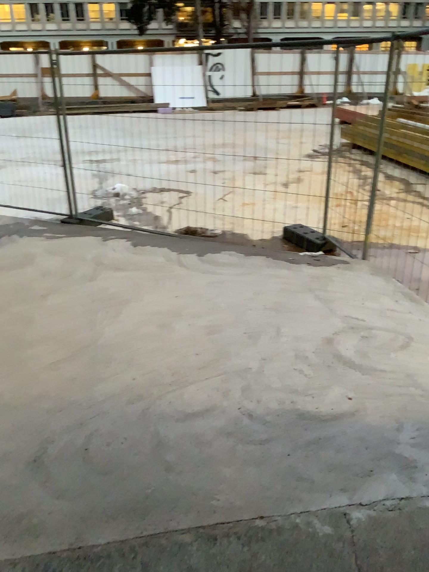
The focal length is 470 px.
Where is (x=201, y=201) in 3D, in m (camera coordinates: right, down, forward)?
(-0.12, -0.78, 4.70)

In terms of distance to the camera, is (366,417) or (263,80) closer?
(366,417)

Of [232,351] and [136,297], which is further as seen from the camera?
[136,297]

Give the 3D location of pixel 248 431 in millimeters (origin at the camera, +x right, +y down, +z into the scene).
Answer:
(146, 643, 2010)

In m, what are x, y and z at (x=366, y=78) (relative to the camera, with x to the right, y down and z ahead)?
(1.13, -1.49, 3.51)

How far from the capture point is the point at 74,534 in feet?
5.07

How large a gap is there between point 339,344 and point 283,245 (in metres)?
1.83

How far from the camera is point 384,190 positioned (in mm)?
3621

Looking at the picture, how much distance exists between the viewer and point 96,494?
1.71 m

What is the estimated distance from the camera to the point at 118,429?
6.74 feet

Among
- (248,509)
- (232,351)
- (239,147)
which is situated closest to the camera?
(248,509)

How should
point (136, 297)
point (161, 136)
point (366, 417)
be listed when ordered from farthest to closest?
point (161, 136)
point (136, 297)
point (366, 417)

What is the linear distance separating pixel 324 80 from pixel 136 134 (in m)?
1.94

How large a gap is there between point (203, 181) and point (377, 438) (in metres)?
3.20

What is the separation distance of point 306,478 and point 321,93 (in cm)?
309

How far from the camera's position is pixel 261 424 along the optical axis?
205 centimetres

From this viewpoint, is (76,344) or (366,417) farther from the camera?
(76,344)

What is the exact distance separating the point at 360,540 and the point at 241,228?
3405 millimetres

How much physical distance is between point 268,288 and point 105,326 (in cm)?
122

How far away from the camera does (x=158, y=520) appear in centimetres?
159

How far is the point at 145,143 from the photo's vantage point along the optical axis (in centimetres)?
475

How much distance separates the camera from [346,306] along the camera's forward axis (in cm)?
316

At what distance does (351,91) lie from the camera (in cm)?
364
